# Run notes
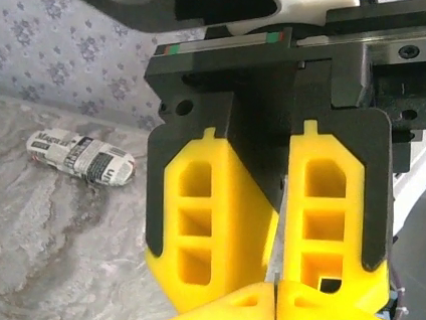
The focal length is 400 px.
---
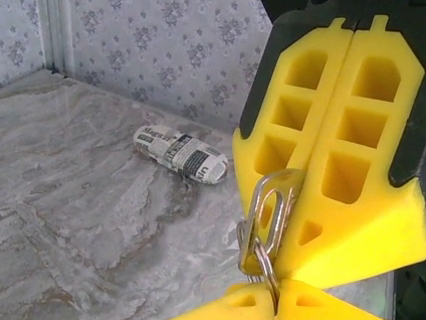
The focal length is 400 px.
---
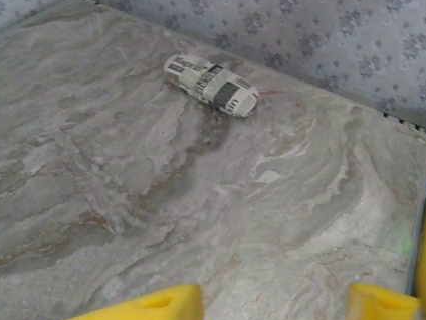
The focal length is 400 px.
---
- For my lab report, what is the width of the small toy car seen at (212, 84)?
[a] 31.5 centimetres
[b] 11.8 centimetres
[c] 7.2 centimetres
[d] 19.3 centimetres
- [c]
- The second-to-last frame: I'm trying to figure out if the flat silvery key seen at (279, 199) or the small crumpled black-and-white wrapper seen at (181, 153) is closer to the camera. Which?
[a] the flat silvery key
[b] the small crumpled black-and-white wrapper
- [a]
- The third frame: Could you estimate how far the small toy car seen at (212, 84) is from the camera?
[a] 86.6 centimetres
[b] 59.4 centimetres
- [b]
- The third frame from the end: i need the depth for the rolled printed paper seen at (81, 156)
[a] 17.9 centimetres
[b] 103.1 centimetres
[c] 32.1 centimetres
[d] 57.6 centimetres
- [d]
